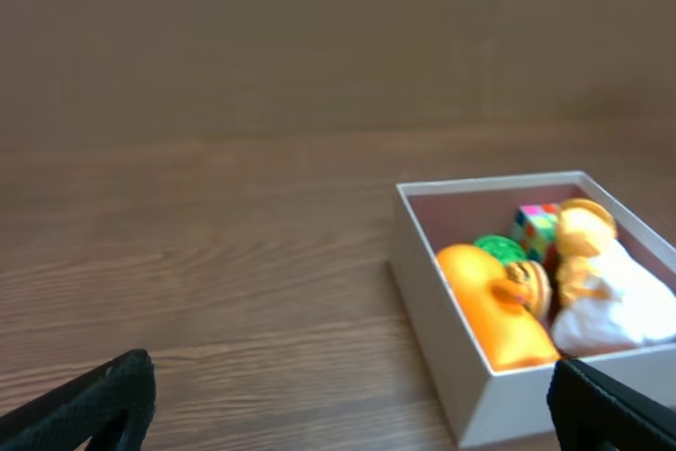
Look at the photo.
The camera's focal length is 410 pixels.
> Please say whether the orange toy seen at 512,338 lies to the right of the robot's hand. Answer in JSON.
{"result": true}
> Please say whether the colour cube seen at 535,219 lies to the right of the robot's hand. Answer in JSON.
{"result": true}
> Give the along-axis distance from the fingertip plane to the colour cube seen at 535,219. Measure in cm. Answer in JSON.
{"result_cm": 28.1}
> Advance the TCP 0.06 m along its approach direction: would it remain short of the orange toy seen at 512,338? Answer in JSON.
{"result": true}
